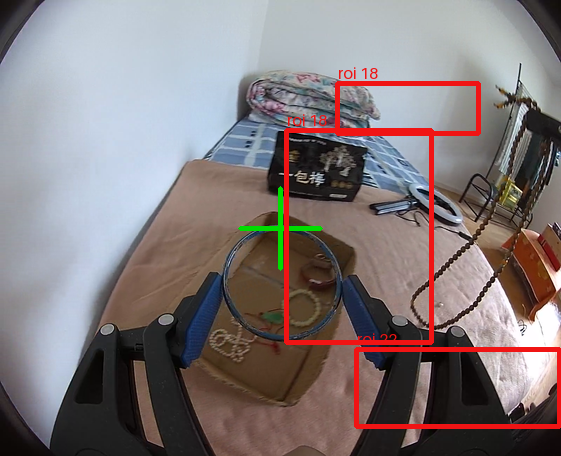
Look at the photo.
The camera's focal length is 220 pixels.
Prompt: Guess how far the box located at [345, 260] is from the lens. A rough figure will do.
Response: Approximately 342 millimeters

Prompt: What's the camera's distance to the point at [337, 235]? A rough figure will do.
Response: Approximately 447 millimeters

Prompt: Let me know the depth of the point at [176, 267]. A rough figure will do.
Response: Approximately 315 millimeters

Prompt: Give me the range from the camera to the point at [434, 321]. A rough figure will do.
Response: Approximately 297 millimeters

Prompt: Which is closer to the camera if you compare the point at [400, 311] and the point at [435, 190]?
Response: The point at [400, 311]

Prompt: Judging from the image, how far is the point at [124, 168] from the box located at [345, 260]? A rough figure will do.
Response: Approximately 402 millimeters

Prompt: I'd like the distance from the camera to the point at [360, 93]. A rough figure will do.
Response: Approximately 953 millimeters

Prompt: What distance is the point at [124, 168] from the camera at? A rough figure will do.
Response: Approximately 285 millimeters

